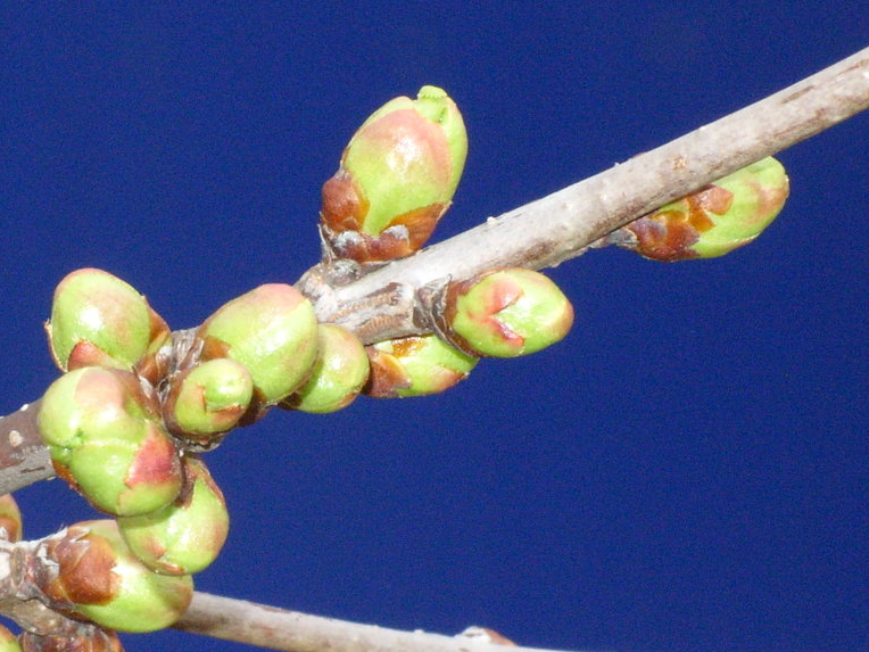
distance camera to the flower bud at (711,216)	107 mm
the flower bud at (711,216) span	10 mm
